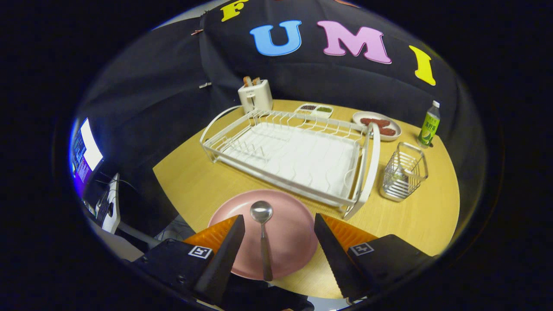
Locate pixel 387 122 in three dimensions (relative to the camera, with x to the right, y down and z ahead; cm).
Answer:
(42.2, -17.6, 42.3)

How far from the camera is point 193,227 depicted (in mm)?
245

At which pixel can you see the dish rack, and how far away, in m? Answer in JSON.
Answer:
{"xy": [298, 157], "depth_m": 0.358}

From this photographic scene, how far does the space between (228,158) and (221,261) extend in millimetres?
295

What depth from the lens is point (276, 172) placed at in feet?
1.09

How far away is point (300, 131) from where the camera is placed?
44.1 centimetres

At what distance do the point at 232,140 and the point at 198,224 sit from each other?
1.066 feet

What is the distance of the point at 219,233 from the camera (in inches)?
3.82

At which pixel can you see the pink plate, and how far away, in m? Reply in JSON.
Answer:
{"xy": [294, 242], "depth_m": 0.202}

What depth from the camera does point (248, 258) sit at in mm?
182

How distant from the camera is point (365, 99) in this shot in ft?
1.87

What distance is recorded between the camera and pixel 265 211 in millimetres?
254

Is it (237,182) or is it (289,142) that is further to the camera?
(289,142)

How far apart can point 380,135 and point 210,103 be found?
105.1cm

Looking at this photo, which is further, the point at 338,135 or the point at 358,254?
the point at 338,135

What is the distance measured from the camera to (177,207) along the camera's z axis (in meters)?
0.29

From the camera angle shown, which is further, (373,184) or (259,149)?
(259,149)

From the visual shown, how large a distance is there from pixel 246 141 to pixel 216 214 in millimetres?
288

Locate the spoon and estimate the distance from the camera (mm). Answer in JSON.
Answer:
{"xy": [262, 235], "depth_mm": 217}

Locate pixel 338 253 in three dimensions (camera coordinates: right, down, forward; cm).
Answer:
(4.0, 7.3, 7.1)
